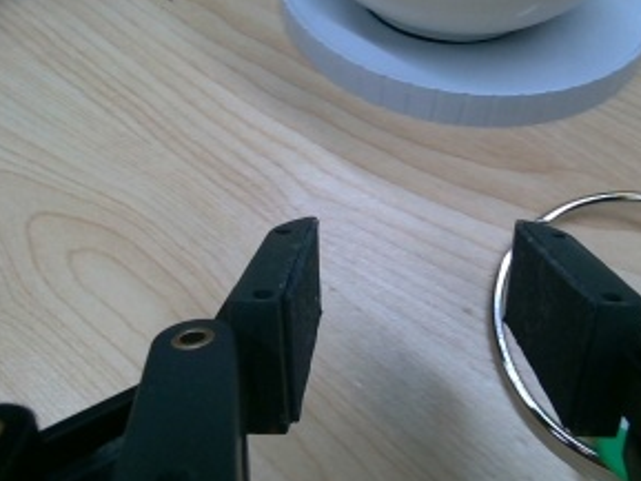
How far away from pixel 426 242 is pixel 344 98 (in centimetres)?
7.1

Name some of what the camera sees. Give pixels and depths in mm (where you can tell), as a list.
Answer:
- table (74, 198): 170 mm
- metal ring (500, 302)

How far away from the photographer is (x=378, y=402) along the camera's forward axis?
0.417ft

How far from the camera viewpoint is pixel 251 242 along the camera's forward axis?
0.512ft

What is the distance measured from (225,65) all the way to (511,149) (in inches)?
4.68

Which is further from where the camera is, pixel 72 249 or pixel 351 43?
pixel 351 43

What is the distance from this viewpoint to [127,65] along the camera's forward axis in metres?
0.204

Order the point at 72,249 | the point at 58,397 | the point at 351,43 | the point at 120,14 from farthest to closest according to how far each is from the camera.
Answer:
the point at 120,14 → the point at 351,43 → the point at 72,249 → the point at 58,397

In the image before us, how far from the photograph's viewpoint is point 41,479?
62 millimetres

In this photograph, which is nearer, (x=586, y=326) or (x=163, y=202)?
(x=586, y=326)

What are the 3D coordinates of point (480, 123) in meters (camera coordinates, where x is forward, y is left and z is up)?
(0.174, -0.060, 0.044)

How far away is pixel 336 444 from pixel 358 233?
0.064 metres

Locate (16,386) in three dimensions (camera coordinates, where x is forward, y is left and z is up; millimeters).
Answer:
(137, 80, -39)

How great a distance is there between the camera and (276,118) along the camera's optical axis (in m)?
0.184

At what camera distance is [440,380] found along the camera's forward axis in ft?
0.422

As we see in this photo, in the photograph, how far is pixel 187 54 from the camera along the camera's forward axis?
20.7 centimetres

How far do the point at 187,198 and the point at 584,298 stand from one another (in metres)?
0.130

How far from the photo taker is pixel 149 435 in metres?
0.053
